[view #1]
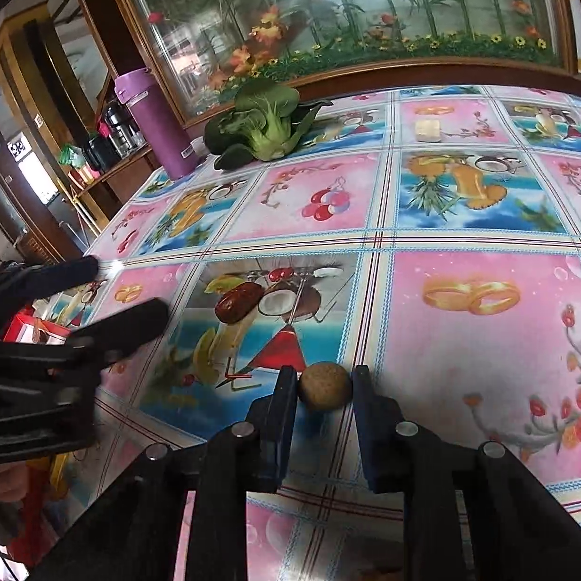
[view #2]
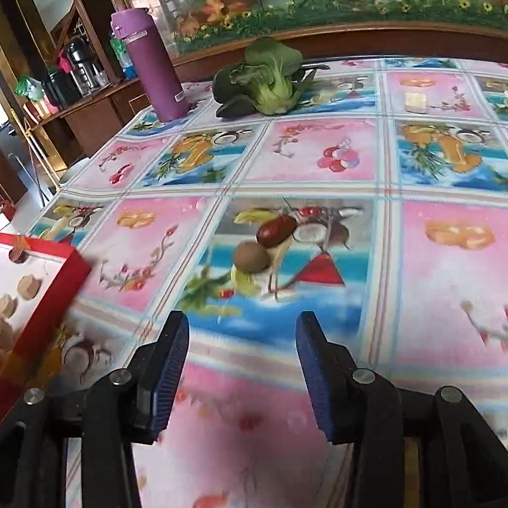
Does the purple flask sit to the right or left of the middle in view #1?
left
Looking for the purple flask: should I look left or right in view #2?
left
